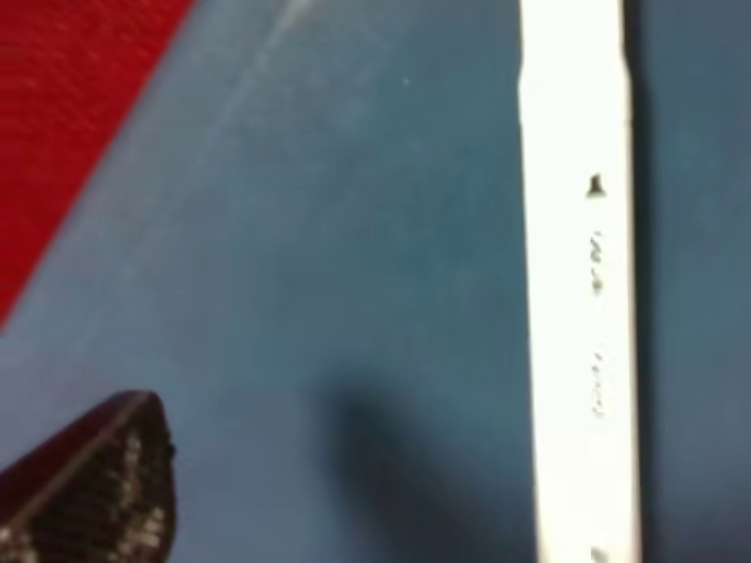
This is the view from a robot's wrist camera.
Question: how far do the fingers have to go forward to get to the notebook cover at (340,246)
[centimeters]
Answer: Estimated 3.8 cm.

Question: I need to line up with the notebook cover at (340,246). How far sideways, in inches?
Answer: About 1.1 in left.

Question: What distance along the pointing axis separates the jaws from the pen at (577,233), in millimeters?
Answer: Something like 20 mm.

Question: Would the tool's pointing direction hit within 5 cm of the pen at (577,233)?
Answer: Yes

